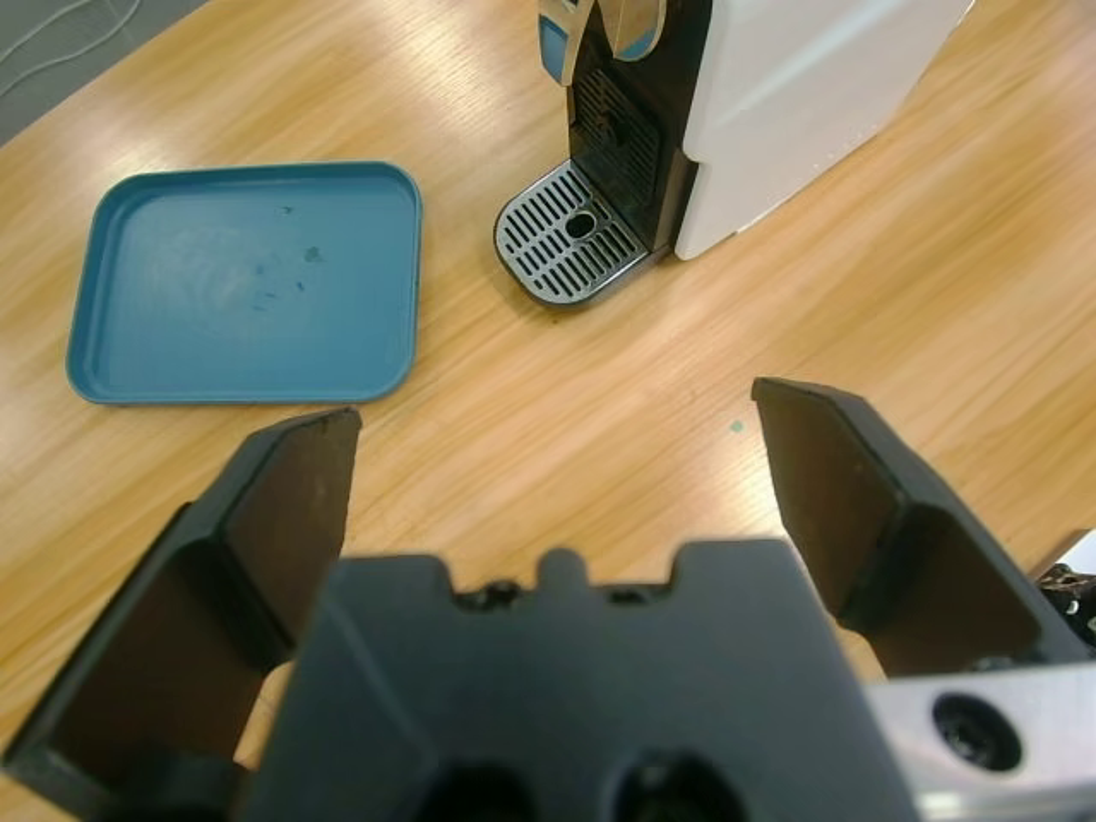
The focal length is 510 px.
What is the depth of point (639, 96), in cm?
22.4
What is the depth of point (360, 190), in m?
0.356
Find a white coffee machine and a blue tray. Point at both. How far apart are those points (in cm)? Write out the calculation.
White coffee machine: at (709, 107), depth ~ 19.8 cm
Blue tray: at (261, 283), depth ~ 34.9 cm
Offset in the image plane ~ 26.5 cm
Depth offset = 34.9 - 19.8 = 15.1 cm
Distance = sqrt(offset in the image plane**2 + depth offset**2) = sqrt(26.5**2 + 15.1**2) = 30.5 cm
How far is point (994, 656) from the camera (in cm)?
6.1
